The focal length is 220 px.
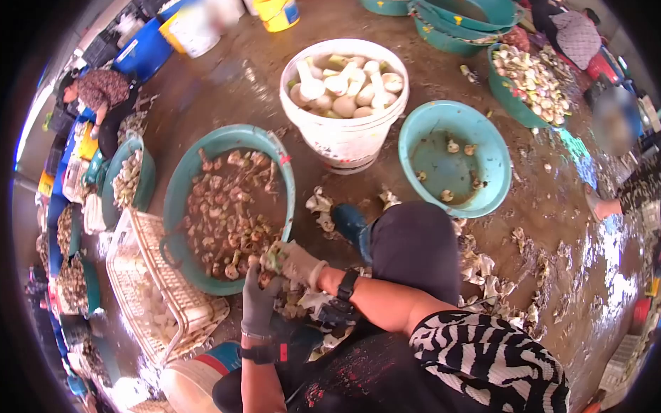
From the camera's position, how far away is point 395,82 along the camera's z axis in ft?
1.418

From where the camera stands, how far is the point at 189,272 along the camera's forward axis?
62.6 centimetres

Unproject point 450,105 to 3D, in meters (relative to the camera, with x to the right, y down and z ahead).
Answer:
(0.419, -0.369, 0.633)

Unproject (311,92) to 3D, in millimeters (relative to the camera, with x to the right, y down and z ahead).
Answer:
(-46, -254, 439)

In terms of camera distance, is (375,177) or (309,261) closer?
(309,261)

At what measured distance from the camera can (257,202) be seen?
0.673 m

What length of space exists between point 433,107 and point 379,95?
34.5cm

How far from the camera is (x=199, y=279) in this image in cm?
62.4

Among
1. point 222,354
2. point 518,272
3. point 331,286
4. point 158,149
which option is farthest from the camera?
point 158,149

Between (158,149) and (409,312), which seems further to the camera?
(158,149)

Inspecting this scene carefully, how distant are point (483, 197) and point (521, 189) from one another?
0.282m

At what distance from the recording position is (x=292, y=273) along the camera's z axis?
1.250 feet

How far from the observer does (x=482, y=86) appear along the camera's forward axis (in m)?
0.754

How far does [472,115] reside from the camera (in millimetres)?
611

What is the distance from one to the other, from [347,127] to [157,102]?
146.4 centimetres

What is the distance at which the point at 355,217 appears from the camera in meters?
0.667

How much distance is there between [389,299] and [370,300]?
3.3 cm

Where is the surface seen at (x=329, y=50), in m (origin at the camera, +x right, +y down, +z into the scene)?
(-0.010, -0.433, 0.492)

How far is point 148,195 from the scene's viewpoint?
2.781 feet

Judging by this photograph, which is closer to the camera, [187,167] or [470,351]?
[470,351]

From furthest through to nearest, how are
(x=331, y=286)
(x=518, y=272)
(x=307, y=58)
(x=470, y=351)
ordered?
(x=518, y=272)
(x=307, y=58)
(x=331, y=286)
(x=470, y=351)

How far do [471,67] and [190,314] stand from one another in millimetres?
1568

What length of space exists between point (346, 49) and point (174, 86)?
4.196 feet
